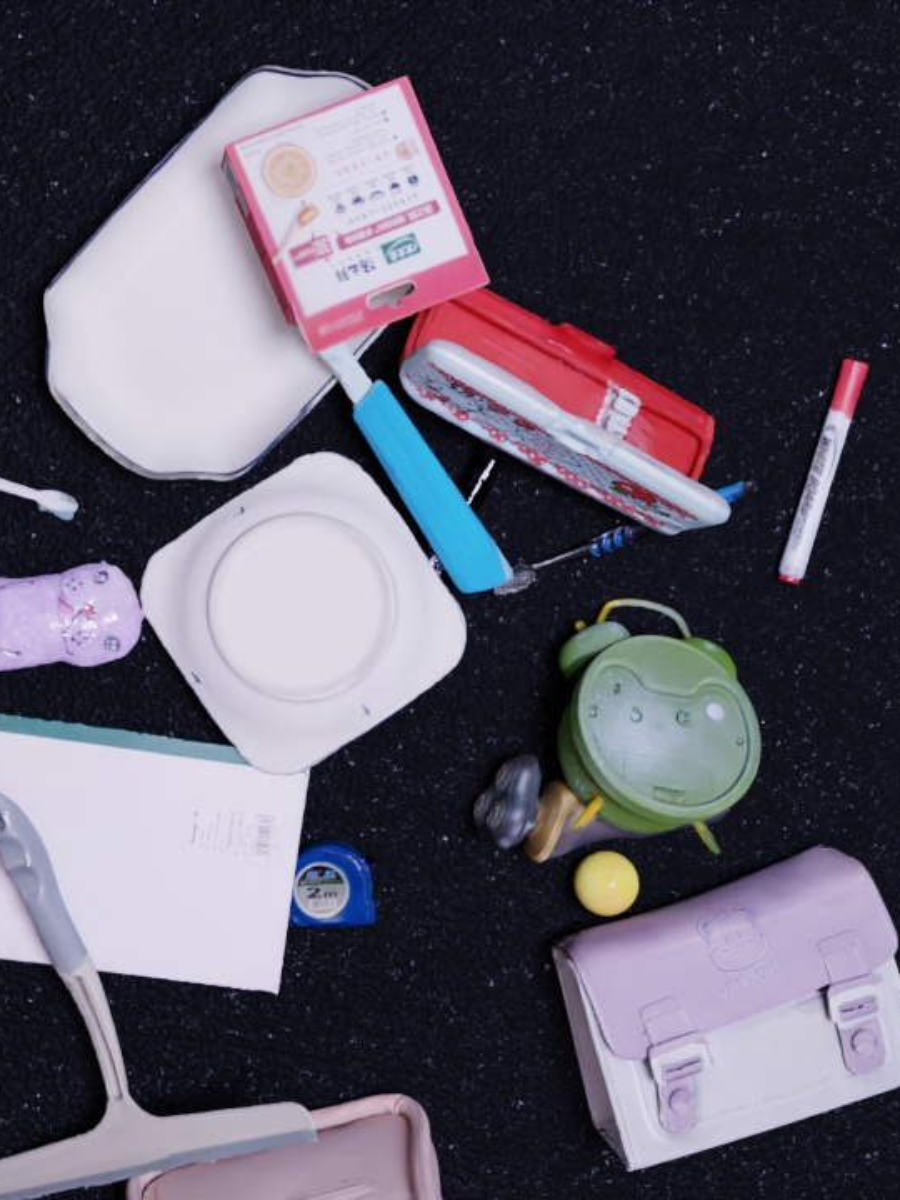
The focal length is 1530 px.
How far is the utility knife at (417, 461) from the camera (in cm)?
91.1
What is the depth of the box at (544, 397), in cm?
89.4
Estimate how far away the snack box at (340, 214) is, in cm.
87.2
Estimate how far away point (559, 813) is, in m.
0.924
